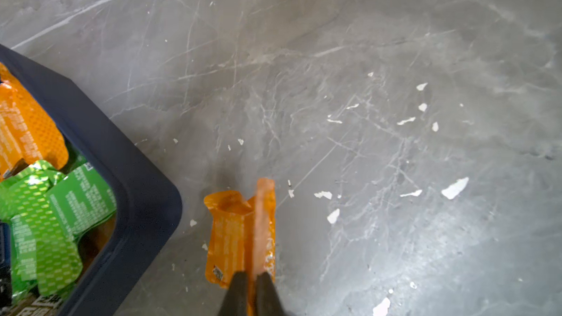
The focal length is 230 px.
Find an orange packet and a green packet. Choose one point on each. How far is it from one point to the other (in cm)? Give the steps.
Orange packet: pixel (17, 135), depth ≈ 15.4 cm
Green packet: pixel (82, 199), depth ≈ 13.8 cm
Gap in the image plane ≈ 6.5 cm
Depth gap = 15.4 − 13.8 = 1.6 cm
Total distance = √(gap in the image plane² + depth gap²) = √(6.5² + 1.6²) = 6.7 cm
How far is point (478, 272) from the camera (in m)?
0.129
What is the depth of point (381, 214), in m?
0.144
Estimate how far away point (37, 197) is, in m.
0.144
